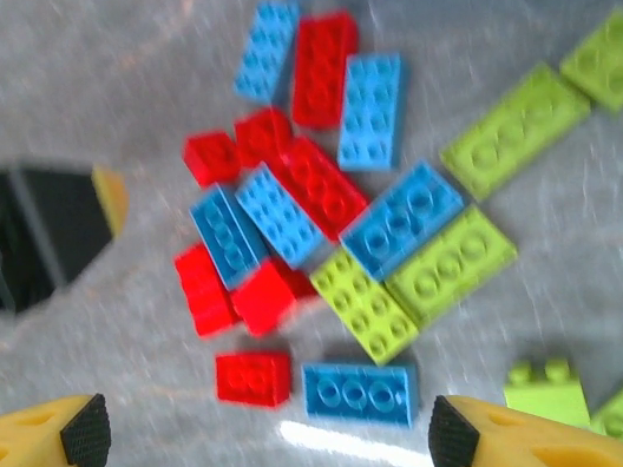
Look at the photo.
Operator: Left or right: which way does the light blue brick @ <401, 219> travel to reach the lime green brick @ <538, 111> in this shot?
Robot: right
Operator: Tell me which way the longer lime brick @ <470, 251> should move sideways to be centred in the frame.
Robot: left
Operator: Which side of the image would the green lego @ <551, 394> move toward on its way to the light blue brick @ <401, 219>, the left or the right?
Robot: left
